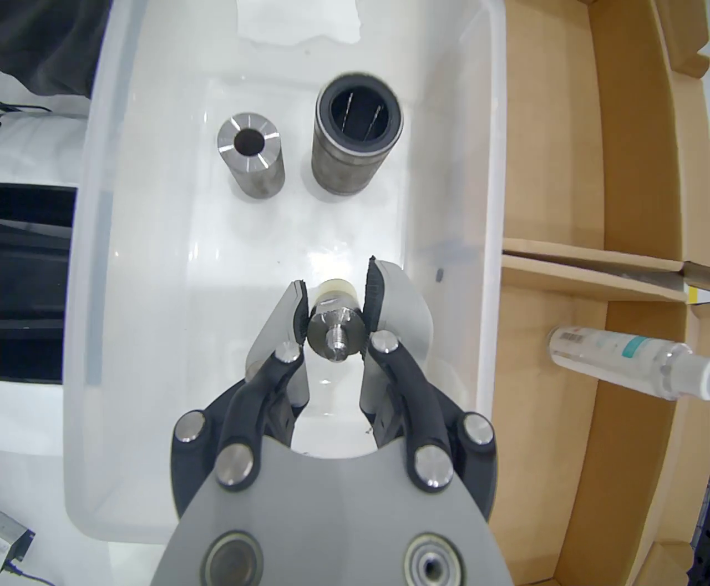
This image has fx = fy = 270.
Q1. the camera and the large dark bushing located at x=355, y=141 less than 9 inches apart?
A1. yep

Q2. I want to know how far the small white bottle located at x=628, y=360 is from the camera. Answer in inches.
A2. 6.8 inches

Q3. Check which of the smaller steel sleeve located at x=252, y=156 and the surface at x=489, y=103 is farther from the camera.
A3. the smaller steel sleeve located at x=252, y=156

Q4. How far is the surface at x=334, y=418 from where the picture was taken? Answer in inches.
A4. 8.6 inches

Q5. please estimate depth for the surface at x=182, y=25
Answer in inches.
A5. 6.3 inches

Q6. Depth reading at the surface at x=607, y=538? Answer in inches.
A6. 8.5 inches

